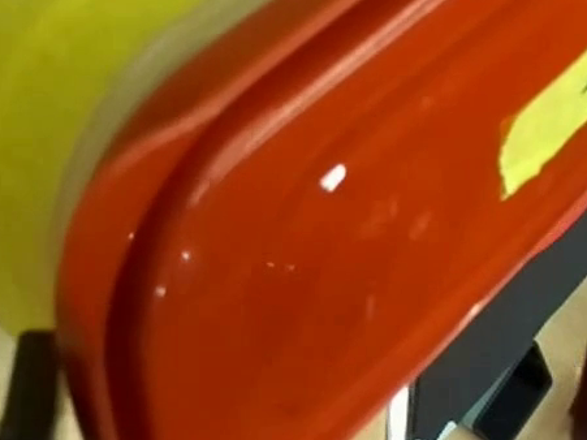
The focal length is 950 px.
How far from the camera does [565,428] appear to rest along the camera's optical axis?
0.89 m

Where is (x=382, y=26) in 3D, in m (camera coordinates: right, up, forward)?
(0.012, 0.027, 0.136)

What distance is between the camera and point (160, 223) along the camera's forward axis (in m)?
0.12

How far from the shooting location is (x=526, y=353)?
626 millimetres

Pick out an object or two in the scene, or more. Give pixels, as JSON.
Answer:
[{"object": "glossy lid", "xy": [366, 197]}]

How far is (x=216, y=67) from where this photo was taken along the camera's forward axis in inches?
4.99

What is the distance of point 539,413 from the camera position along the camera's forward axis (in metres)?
0.77

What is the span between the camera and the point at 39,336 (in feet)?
0.48

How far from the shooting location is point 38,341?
146 mm

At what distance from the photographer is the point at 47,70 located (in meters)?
0.15

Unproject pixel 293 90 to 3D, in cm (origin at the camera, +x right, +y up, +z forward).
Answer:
(0.0, 1.7, 12.8)
